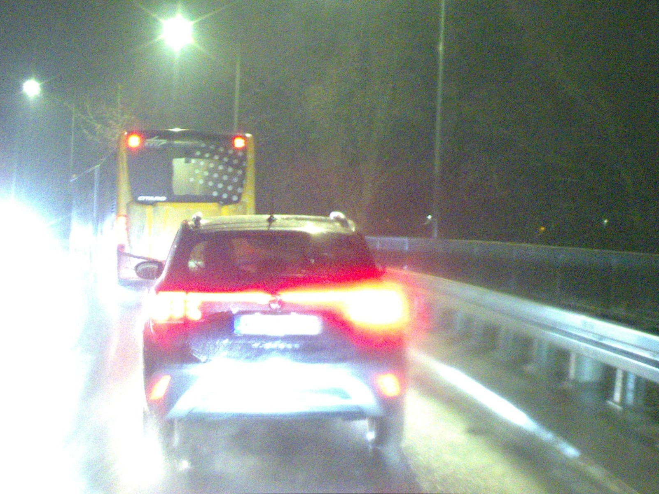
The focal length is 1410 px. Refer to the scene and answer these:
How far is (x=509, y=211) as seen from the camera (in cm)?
3021

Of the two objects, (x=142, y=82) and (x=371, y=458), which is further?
(x=142, y=82)

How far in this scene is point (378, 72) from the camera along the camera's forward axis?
3855 cm

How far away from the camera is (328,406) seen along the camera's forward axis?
8.24 meters

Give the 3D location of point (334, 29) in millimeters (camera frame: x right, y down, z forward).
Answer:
(163, -6772, 44197)

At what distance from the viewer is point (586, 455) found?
8.65m

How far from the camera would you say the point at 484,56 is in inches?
1705

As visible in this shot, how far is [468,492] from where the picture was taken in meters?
7.79

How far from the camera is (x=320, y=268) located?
8290 millimetres

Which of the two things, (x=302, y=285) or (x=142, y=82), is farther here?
(x=142, y=82)

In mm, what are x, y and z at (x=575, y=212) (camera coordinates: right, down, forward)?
(5596, -790, 32112)

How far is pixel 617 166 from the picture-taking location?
3352 cm

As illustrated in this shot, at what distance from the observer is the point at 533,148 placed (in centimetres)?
3321

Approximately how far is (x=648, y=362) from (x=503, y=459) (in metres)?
1.49

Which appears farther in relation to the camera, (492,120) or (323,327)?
(492,120)

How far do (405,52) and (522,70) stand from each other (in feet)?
18.7

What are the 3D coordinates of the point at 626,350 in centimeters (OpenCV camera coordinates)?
(214, 74, 1018)

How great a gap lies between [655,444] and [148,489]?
3210 mm

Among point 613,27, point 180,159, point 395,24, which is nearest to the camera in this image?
point 180,159

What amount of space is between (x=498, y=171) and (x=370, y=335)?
23488mm

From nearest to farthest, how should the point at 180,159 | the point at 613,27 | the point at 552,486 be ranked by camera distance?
the point at 552,486 → the point at 180,159 → the point at 613,27

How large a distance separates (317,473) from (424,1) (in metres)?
31.8

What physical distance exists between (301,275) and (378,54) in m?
30.8
